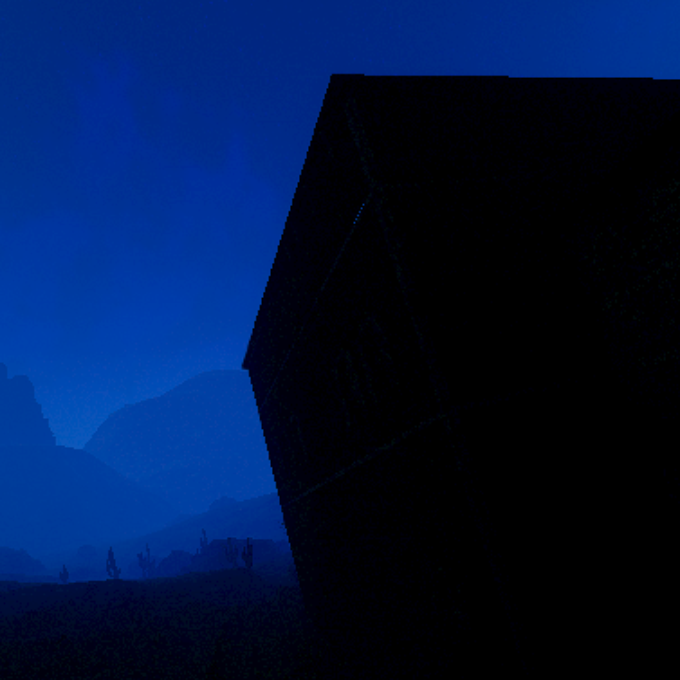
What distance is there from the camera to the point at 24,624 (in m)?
31.3

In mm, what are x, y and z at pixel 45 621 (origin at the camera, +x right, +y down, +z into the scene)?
(-16217, 15389, 32182)

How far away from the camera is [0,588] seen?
54233 mm

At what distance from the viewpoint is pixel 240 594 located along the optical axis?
4434 centimetres

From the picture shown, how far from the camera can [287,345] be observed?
1762 cm

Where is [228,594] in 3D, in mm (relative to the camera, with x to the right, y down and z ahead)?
(-8771, 19329, 43874)

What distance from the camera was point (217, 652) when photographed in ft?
66.8

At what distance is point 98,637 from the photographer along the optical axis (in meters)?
24.8

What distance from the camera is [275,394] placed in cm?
2063

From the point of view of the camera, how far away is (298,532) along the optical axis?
20920 mm

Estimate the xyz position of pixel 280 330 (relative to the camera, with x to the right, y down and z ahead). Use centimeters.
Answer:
(-198, -25, 1820)

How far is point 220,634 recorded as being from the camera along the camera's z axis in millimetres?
24075
